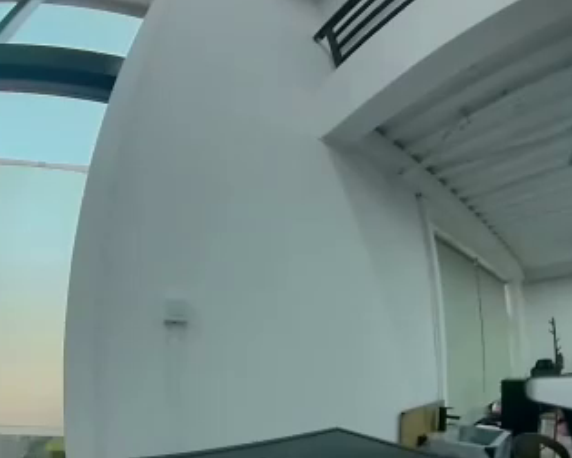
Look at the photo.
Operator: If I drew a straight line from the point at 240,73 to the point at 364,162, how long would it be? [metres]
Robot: 1.024 metres.
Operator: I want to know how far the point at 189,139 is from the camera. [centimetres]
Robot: 125.1 centimetres.
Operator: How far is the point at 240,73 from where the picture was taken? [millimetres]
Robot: 1654 millimetres.
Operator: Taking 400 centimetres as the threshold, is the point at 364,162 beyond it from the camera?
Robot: No.
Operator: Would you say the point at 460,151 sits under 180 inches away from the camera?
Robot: Yes.
